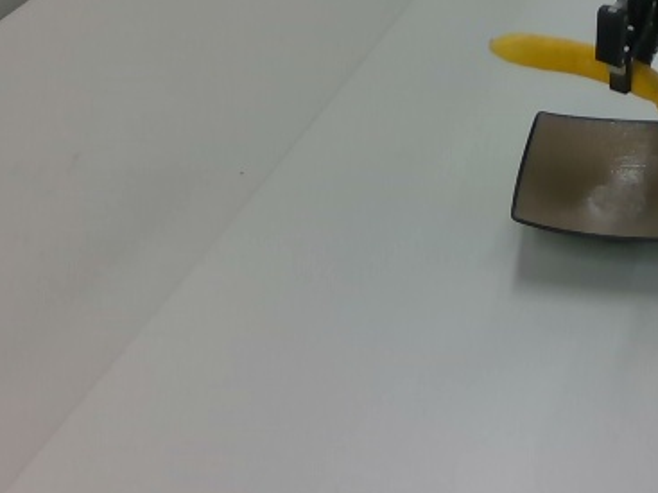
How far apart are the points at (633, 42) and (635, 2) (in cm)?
4.5
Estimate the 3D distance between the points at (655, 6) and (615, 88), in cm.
9.3
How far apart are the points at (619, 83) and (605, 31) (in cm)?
6.6
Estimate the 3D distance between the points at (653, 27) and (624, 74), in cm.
5.7
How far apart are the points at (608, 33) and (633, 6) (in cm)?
3.5
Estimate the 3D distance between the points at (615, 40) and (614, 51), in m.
0.020
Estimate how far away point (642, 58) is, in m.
1.133
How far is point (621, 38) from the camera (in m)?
1.055
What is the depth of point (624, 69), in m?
1.098
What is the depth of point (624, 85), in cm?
111.1
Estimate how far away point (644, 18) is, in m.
1.073
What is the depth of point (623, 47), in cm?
106.5
